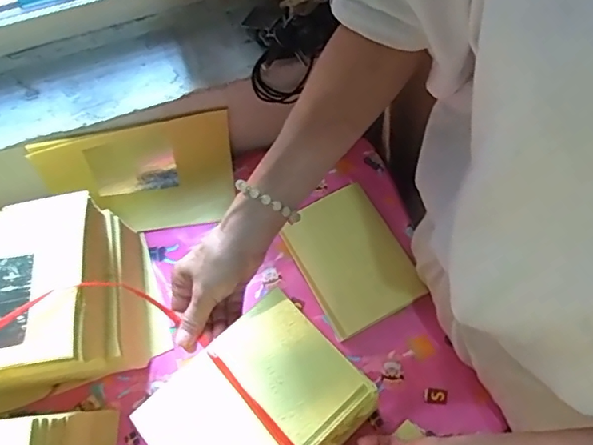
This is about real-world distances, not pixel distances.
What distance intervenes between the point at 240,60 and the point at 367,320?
32.7 centimetres

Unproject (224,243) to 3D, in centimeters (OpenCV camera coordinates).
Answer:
(-6.0, 1.8, 43.7)

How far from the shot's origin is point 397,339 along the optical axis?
58.2 centimetres

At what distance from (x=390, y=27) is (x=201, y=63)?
0.28 m

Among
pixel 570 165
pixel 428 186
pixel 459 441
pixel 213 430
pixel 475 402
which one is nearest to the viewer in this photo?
pixel 570 165

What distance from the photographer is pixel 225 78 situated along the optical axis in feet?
1.92

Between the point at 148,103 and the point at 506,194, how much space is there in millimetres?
426

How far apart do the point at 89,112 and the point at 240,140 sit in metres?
0.18

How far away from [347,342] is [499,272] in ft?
0.96

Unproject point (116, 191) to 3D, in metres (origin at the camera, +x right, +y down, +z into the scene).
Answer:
(-0.225, -0.038, 0.650)

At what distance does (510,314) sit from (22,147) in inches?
20.66

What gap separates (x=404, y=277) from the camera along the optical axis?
0.60m

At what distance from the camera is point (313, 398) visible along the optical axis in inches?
16.55

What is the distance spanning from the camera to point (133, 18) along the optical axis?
0.59 m

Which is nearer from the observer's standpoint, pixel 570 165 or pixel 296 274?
pixel 570 165

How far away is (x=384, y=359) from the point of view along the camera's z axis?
57.1cm

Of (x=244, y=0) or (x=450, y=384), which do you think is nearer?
(x=450, y=384)

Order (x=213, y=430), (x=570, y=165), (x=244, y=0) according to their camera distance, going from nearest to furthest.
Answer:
(x=570, y=165)
(x=213, y=430)
(x=244, y=0)

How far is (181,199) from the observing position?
673mm

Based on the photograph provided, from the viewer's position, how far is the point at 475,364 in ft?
1.55

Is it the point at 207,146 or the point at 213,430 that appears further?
the point at 207,146

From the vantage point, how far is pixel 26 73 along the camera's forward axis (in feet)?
2.00

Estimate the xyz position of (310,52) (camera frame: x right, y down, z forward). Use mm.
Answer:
(16, -192, 587)
